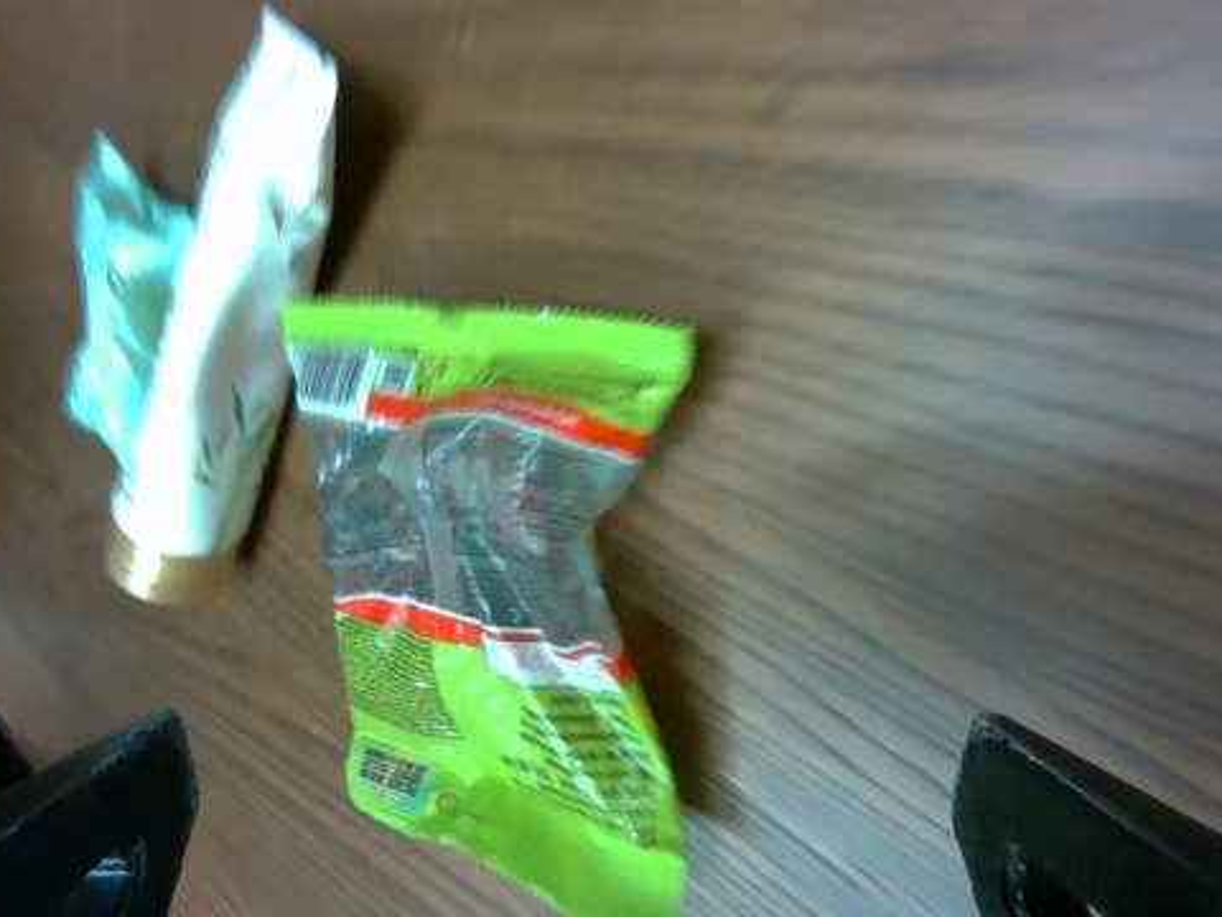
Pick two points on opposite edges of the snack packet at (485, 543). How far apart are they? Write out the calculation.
True span ≈ 16.3 cm
Opposite edges: (480, 857), (490, 310)
Span in the image = √((490 - 480)² + (857 - 310)²) = 547 px
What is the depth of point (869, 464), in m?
0.199
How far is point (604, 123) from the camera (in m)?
0.230
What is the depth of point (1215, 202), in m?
0.157
